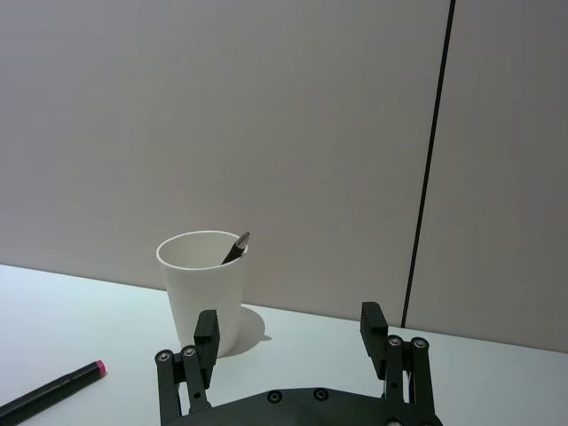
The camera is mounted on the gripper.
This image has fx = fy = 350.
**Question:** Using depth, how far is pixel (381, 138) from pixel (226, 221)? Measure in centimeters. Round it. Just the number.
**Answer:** 20

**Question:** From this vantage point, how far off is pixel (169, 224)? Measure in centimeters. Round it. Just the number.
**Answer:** 45

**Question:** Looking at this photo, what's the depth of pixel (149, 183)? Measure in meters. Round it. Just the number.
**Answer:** 0.43

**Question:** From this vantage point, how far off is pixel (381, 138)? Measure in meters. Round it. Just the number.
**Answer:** 0.35

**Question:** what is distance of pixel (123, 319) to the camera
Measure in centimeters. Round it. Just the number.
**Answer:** 42

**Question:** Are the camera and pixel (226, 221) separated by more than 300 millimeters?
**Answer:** yes

